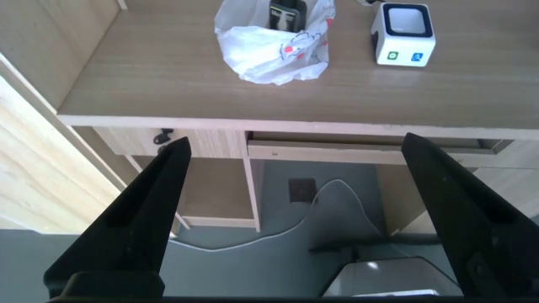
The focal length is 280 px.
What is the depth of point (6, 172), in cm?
63.8
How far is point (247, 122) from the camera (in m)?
0.474
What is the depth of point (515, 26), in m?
0.626
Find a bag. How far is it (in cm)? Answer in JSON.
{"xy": [272, 55], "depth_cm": 47.3}
